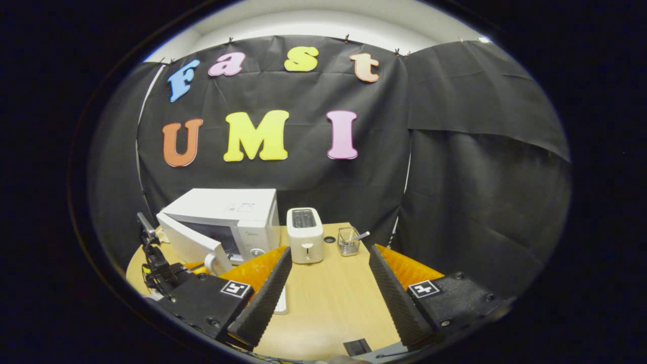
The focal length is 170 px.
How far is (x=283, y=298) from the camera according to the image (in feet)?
1.16

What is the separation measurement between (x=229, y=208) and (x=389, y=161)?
2.813 feet

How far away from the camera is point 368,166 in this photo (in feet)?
2.95

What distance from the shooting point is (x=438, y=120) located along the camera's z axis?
598mm

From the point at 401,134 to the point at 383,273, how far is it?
94.4 centimetres

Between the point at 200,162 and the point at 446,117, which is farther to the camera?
the point at 200,162

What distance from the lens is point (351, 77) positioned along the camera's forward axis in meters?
0.73

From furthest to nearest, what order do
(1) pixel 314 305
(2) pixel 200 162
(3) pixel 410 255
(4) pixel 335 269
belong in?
(3) pixel 410 255 → (2) pixel 200 162 → (4) pixel 335 269 → (1) pixel 314 305

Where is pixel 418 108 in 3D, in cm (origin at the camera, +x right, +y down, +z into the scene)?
(53.2, -50.5, 71.7)

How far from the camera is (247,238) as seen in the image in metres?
0.39

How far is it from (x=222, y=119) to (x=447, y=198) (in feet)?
4.15

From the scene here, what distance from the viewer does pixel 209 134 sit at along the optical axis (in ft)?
2.23

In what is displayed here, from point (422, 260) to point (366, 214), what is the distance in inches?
19.95

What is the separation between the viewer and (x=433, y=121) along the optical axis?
630 millimetres

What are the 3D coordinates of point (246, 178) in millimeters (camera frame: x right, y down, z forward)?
(-435, -48, 803)

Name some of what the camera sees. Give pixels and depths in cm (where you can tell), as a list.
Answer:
- boxy white microwave (230,222): 39.5 cm
- pale wood-grain table (328,303): 36.1 cm
- rounded white toaster (305,235): 50.6 cm
- wire-mesh holder (348,241)

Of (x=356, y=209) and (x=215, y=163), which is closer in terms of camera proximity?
(x=215, y=163)

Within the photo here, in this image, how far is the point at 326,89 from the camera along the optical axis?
75.3cm
